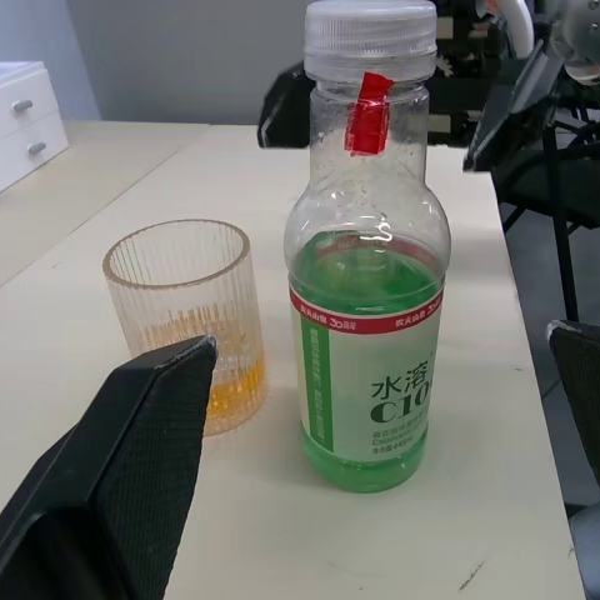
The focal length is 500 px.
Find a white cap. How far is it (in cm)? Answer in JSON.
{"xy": [353, 36], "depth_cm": 13.8}
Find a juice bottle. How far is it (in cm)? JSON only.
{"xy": [366, 234], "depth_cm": 16.9}
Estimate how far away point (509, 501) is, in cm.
22.7
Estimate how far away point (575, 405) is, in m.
0.09
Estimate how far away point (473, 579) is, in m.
0.20
